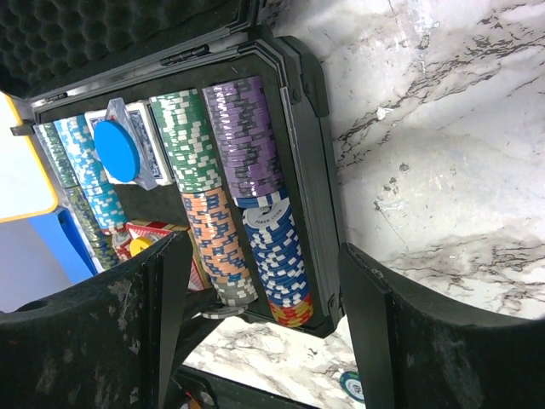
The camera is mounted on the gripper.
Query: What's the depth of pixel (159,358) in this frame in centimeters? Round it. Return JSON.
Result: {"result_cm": 11}
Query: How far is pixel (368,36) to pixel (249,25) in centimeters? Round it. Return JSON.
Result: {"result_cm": 7}
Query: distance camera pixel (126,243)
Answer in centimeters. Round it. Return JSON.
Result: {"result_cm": 35}
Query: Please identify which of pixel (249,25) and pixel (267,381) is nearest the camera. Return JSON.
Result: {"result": "pixel (249,25)"}
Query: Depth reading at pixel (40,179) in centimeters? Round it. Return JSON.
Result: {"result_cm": 50}
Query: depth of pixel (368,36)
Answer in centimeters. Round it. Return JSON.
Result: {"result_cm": 19}
